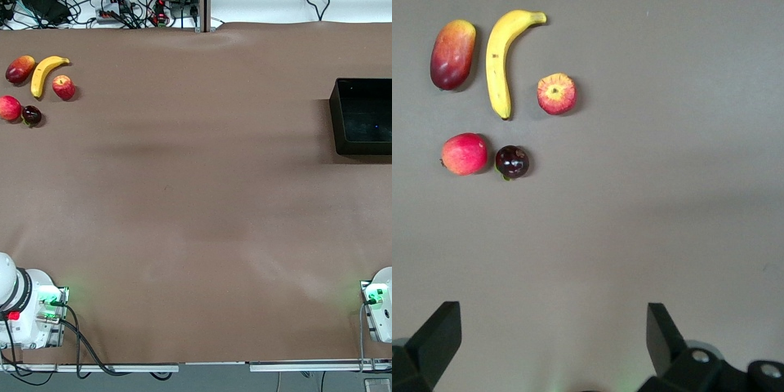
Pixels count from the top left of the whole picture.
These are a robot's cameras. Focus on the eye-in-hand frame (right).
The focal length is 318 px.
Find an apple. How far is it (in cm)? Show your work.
Position in the image: (555, 93)
Edge pixels: (552, 74), (562, 114)
Apparent span = √((562 - 552)² + (114 - 74)²) = 41 px
Real span ≈ 6.5 cm
Distance = focal length × real span / apparent span = 318 × 6.5 / 41 = 50.4 cm
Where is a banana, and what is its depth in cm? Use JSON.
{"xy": [503, 59], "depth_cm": 54.7}
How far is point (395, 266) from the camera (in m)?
0.673
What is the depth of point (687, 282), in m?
0.639
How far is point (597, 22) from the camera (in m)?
0.553
